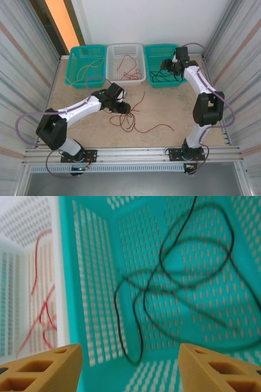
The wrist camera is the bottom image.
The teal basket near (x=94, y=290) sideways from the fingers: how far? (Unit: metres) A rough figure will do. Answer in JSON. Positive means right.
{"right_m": -0.06}

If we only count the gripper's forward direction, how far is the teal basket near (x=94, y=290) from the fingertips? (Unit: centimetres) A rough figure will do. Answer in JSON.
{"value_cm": 15}

